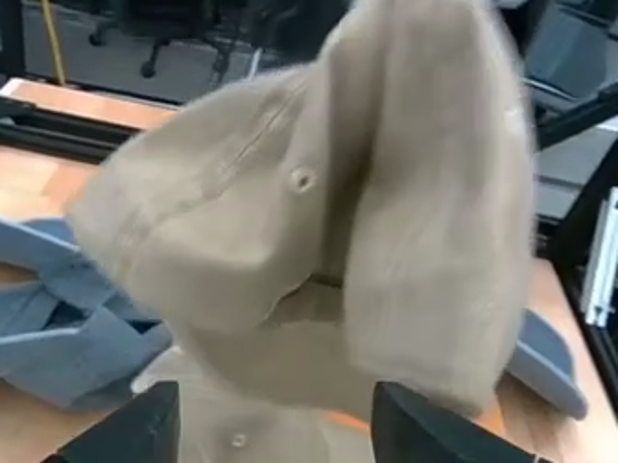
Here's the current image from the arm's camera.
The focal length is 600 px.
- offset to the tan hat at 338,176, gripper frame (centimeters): 1.9 right, 3.3 up and 6.4 forward
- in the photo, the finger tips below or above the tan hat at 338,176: below
